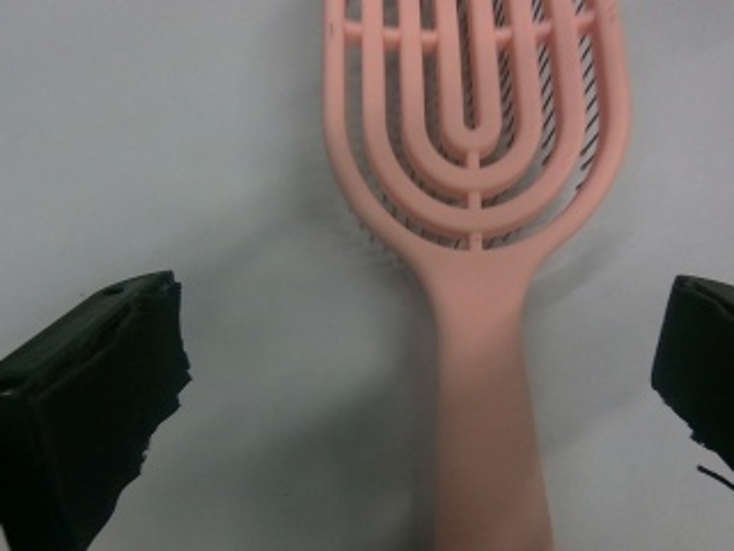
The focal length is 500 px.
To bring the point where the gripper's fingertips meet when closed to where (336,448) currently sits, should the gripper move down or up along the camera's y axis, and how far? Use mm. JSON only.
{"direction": "down", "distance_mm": 39}

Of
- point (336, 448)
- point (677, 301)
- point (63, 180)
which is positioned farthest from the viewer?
point (63, 180)

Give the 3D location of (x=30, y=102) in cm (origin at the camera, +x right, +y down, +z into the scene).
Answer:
(-11.3, -5.8, 16.8)

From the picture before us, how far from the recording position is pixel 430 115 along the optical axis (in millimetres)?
126

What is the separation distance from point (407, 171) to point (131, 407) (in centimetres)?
8.1

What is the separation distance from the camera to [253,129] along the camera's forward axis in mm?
159

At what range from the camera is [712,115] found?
150 millimetres

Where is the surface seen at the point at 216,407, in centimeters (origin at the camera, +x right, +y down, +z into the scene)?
(-4.2, 3.7, 14.0)

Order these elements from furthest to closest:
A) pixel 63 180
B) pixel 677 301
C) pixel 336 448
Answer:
pixel 63 180
pixel 336 448
pixel 677 301

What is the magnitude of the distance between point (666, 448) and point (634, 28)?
0.423ft

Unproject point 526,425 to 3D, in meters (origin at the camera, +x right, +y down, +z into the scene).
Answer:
(0.035, 0.033, 0.110)

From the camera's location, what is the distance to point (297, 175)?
0.507 ft

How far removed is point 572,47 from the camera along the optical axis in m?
0.120

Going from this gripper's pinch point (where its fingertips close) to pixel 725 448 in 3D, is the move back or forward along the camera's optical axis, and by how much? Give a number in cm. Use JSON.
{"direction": "back", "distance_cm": 3.8}

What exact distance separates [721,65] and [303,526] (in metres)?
0.185

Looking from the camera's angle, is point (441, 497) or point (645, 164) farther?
point (645, 164)

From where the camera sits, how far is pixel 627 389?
0.133 metres

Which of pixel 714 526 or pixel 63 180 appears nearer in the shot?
pixel 714 526

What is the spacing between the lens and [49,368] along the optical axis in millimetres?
61

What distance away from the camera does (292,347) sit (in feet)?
0.466

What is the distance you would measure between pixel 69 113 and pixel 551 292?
0.164 meters

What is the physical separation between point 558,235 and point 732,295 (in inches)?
1.66

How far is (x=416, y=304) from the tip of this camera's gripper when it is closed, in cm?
2.9

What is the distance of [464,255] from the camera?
11.9 centimetres

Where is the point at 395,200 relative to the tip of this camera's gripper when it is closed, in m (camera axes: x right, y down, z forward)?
(-0.004, -0.026, 0.007)

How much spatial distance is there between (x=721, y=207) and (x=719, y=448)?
9.4cm

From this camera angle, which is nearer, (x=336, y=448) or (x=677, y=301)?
(x=677, y=301)
